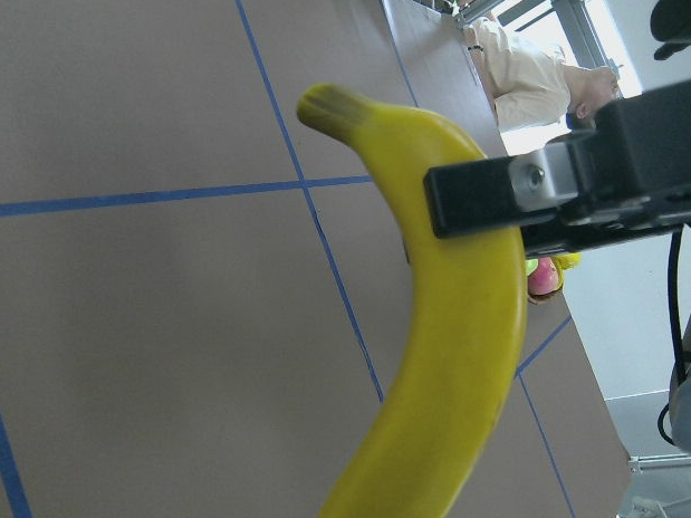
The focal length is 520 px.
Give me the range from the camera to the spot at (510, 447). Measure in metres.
Depth: 0.853 m.
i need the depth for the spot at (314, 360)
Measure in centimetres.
Around 57.9 cm.
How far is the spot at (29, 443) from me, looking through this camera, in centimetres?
About 35.2 cm.
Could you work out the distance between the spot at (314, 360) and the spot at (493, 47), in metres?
Around 1.702 m, point to point.
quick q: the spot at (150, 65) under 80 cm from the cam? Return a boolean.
True
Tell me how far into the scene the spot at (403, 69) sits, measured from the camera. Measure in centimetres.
Roughly 99.0 cm.
